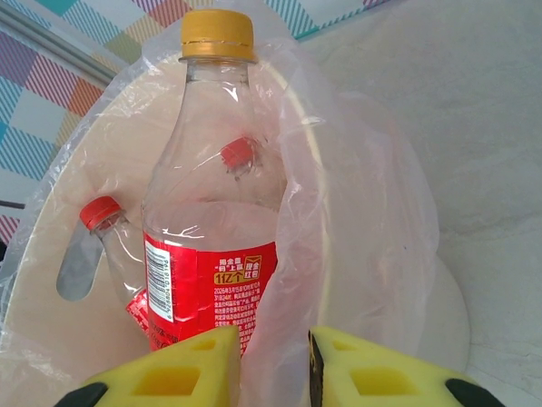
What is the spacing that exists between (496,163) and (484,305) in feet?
0.47

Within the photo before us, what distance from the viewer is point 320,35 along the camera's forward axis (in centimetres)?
59.9

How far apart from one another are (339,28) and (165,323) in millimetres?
555

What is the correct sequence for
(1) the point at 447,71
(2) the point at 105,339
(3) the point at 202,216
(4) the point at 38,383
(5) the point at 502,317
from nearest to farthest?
(3) the point at 202,216 < (4) the point at 38,383 < (2) the point at 105,339 < (5) the point at 502,317 < (1) the point at 447,71

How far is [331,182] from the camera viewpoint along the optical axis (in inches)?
3.77

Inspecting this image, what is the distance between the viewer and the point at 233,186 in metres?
0.14

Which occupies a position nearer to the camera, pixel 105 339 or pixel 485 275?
pixel 105 339

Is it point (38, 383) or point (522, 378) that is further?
point (522, 378)

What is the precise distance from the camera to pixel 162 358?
2.80 inches

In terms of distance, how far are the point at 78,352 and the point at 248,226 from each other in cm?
20.3

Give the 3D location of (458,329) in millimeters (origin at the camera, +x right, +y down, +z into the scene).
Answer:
(171, 115, 324)

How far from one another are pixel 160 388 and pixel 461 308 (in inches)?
13.31

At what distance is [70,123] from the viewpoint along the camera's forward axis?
2.615 feet

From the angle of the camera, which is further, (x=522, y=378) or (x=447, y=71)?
(x=447, y=71)

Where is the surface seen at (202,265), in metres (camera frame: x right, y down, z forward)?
(-0.027, 0.024, 0.138)

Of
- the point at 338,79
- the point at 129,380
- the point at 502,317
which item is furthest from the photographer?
the point at 338,79

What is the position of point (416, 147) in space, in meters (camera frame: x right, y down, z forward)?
(0.171, -0.066, 0.421)

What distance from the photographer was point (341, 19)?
1.943 ft

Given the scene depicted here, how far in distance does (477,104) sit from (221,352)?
423 millimetres

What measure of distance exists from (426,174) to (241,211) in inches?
12.72

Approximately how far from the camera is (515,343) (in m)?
0.30

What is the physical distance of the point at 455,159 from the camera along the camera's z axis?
1.278 ft

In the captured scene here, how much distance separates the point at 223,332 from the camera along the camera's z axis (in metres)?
0.08
